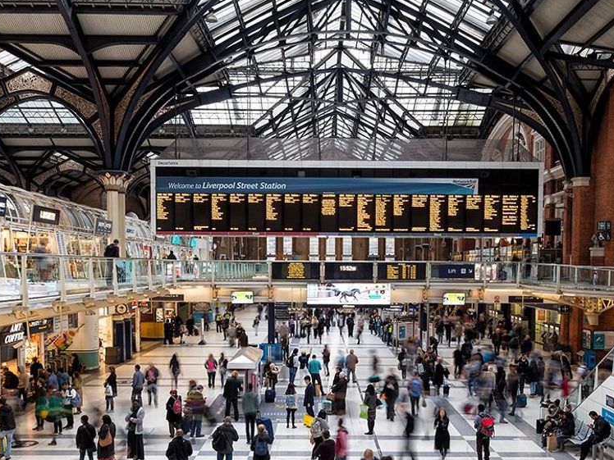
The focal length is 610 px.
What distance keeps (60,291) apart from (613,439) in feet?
42.2

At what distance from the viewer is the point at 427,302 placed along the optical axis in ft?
79.3

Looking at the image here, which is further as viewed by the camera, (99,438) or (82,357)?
(82,357)

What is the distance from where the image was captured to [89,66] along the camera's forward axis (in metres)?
21.0

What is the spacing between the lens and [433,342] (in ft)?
78.7

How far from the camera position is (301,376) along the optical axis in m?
22.5

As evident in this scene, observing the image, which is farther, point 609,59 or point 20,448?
point 609,59

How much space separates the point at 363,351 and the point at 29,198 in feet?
51.9

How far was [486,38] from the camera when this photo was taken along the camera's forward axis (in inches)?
973

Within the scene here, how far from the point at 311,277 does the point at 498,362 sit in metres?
8.23

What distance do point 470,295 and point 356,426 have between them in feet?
33.8

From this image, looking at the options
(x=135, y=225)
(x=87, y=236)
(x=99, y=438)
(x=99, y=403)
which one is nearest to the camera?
(x=99, y=438)

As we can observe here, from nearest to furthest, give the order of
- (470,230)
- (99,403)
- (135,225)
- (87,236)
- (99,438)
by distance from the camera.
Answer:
(99,438), (99,403), (470,230), (87,236), (135,225)

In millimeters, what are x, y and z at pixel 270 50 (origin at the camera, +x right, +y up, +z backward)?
(-1578, 7846, -26986)

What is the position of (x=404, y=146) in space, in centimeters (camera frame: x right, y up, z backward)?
(373, 318, -2327)

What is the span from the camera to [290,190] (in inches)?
884

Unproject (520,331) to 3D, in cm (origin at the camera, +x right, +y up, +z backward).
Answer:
(1105, -528, -3104)

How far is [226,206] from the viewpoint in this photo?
73.5 ft

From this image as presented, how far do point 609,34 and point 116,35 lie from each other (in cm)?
1616

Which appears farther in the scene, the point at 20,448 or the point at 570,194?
the point at 570,194

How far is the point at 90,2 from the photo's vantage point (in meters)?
18.9

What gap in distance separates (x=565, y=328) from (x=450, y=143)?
385 inches

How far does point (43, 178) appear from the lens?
46520 millimetres
